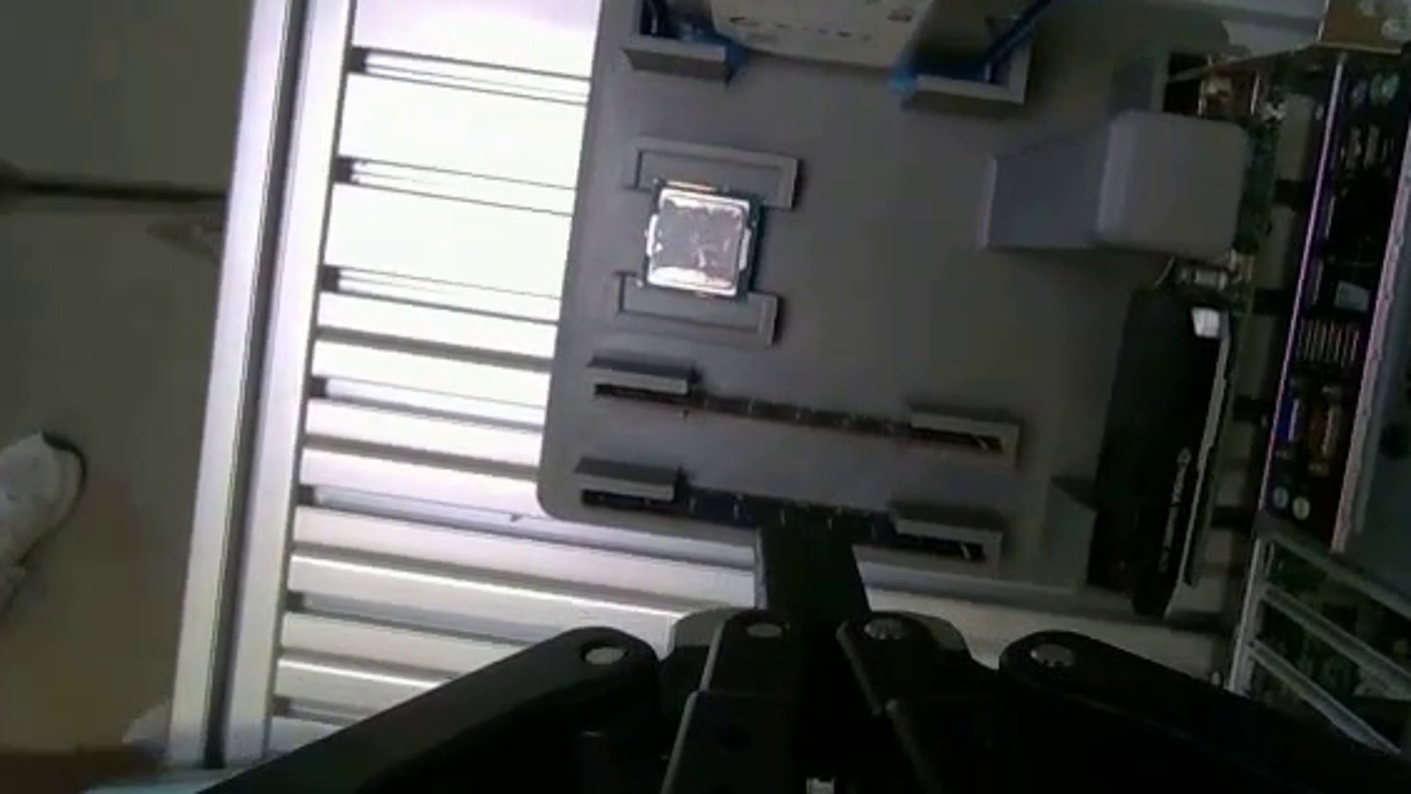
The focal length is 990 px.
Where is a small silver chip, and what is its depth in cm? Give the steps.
Position in the image: (700, 230)
Edges: (646, 233), (750, 248)
Size in the image = sqrt((750 - 646)^2 + (248 - 233)^2) = 105 px
Actual size ≈ 3.5 cm
Distance = focal length * actual size / size in the image = 990 * 3.5 / 105 = 33.0 cm
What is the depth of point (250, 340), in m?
0.349
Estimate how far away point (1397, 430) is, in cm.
27.8
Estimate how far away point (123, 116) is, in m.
1.148
